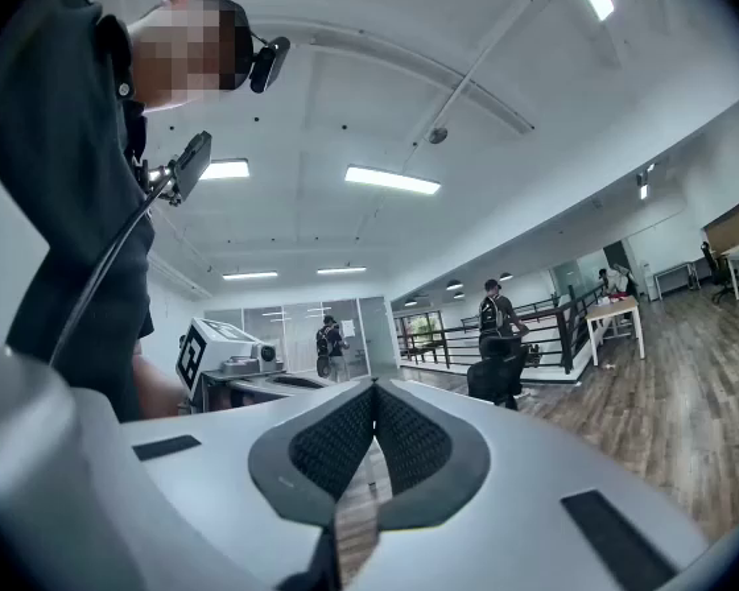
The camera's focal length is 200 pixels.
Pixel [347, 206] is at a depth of 3.564 m.
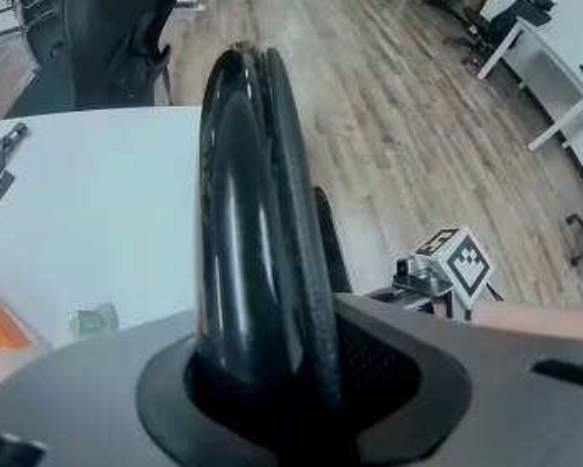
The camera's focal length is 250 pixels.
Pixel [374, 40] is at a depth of 1.709 m.
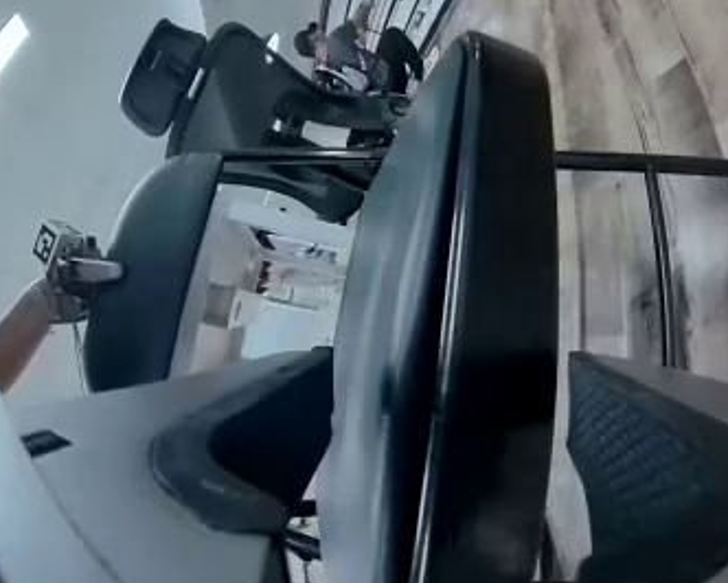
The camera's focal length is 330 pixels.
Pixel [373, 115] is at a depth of 1.085 m.
